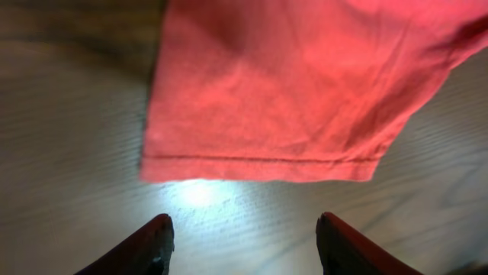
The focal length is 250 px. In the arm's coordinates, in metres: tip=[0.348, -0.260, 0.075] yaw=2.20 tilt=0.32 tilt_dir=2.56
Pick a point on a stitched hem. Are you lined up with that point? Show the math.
Stitched hem: at (168, 168)
Going straight down, the gripper lands at: (208, 148)
Gap right in the image: about -0.027 m
Gap up in the image: about -0.012 m
Image right, in the arm's axes = (cos(yaw), sin(yaw)) = (cos(2.20), sin(2.20)) = (-0.589, 0.808)
Image up, in the arm's axes = (-sin(yaw), cos(yaw)) = (-0.808, -0.589)
Move = gap right * image right + gap up * image up = -0.027 * (-0.589, 0.808) + (-0.012) * (-0.808, -0.589) = (0.026, -0.015) m
Goal = tip + move = (0.348, -0.260) + (0.026, -0.015) = (0.374, -0.275) m
Length of the move = sqrt(0.026^2 + (-0.015)^2) = 0.030 m
Lined up (within 0.02 m)? 0.030 >= 0.02, so no
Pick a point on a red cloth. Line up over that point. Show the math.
Red cloth: at (295, 79)
Going straight down, the gripper lands at: (208, 148)
Gap right in the image: about 0.060 m
Gap up in the image: about 0.044 m
Image right, in the arm's axes = (cos(yaw), sin(yaw)) = (cos(2.20), sin(2.20)) = (-0.589, 0.808)
Image up, in the arm's axes = (-sin(yaw), cos(yaw)) = (-0.808, -0.589)
Move = gap right * image right + gap up * image up = 0.060 * (-0.589, 0.808) + 0.044 * (-0.808, -0.589) = (-0.071, 0.023) m
Goal = tip + move = (0.348, -0.260) + (-0.071, 0.023) = (0.277, -0.237) m
Length of the move = sqrt((-0.071)^2 + 0.023^2) = 0.075 m
Lined up to begin with (within 0.02 m)? 0.075 >= 0.02, so no
